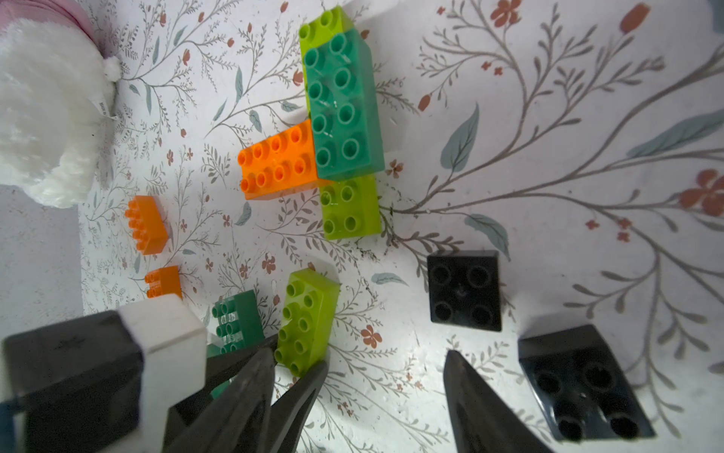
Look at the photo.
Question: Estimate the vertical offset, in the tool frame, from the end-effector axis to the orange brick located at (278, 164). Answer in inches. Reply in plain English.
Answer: It's 1.9 in up.

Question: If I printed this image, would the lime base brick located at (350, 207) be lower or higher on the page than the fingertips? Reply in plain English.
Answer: In the image, the lime base brick located at (350, 207) appears higher than the fingertips.

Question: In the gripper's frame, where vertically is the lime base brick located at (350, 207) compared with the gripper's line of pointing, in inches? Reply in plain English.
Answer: Should be 1.1 in up.

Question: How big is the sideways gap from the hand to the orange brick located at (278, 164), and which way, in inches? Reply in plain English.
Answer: 2.0 in left.

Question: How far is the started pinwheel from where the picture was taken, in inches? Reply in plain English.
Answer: 5.1 in, roughly.

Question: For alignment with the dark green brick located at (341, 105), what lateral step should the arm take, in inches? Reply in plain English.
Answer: Looks like 0.4 in left.

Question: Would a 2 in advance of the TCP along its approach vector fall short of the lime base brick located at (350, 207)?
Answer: yep

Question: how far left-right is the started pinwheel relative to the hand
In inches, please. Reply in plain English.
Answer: I'd say 0.5 in left.

